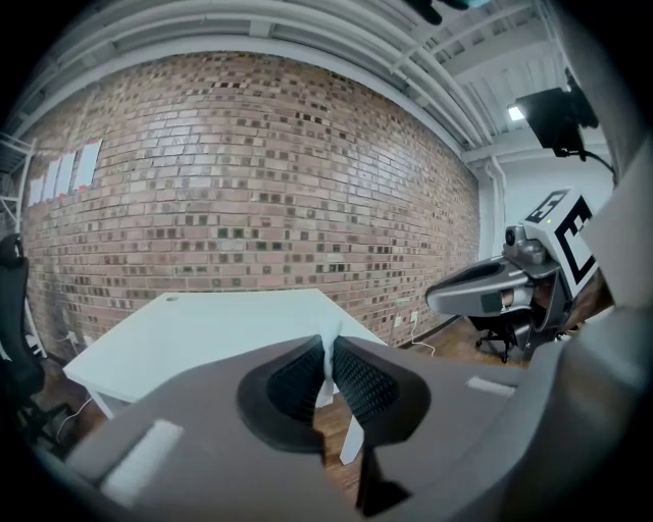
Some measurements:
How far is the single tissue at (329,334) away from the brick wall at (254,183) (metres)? 0.797 metres
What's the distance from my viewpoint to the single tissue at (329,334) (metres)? 0.100 metres
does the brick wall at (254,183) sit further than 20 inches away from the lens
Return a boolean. true
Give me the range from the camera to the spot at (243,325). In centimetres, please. 41.6 centimetres
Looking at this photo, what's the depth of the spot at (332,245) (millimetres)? 873 millimetres
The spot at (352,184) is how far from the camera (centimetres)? 88.6 centimetres
